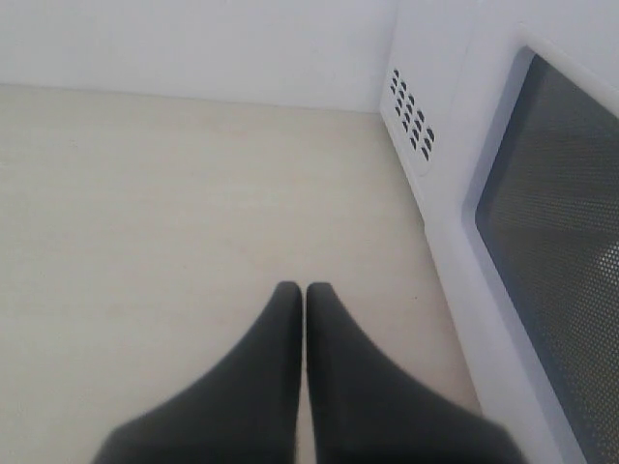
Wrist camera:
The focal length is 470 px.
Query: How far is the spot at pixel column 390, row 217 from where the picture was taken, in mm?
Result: It's roughly 477 millimetres from the lens.
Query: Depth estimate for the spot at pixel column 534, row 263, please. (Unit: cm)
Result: About 27.4 centimetres.
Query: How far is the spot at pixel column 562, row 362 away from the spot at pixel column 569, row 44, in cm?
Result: 15.6 centimetres
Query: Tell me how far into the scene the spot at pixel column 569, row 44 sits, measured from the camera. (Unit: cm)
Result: The spot at pixel column 569, row 44 sits about 23.5 centimetres away.
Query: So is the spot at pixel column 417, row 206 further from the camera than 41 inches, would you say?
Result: no
